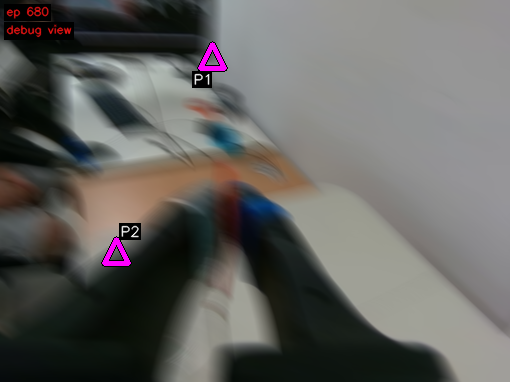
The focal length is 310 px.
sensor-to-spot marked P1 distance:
158 cm
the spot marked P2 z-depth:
48 cm
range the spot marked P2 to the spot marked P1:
134 cm
